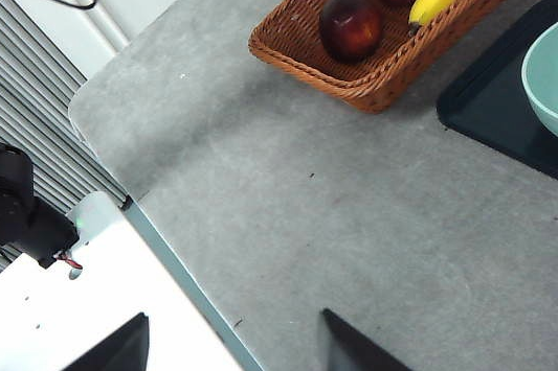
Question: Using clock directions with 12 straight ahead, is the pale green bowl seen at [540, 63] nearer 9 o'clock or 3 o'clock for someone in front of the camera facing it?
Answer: 9 o'clock

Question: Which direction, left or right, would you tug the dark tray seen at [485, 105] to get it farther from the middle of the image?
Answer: right

